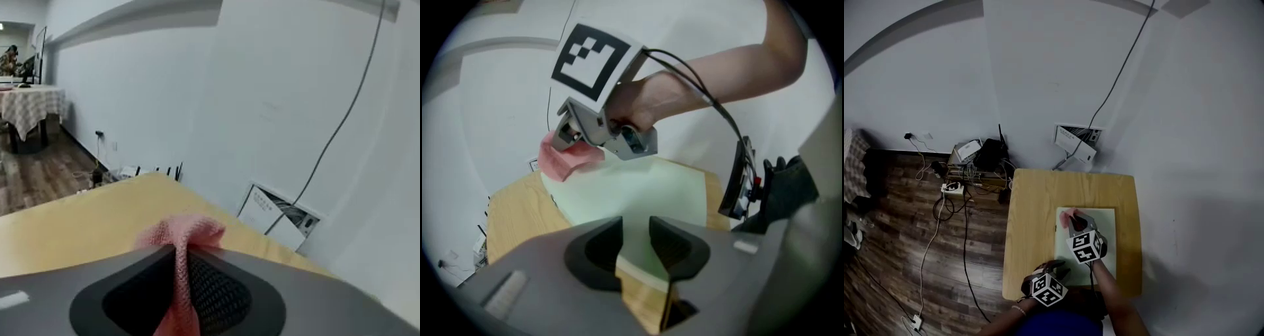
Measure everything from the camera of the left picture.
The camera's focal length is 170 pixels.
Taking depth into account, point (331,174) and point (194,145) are 22 in apart.
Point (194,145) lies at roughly 31 in from the camera.
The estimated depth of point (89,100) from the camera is 55 in.
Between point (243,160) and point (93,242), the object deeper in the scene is point (243,160).
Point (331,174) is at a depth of 21 in.
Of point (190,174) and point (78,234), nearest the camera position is point (78,234).
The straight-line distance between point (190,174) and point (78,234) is 26 in.
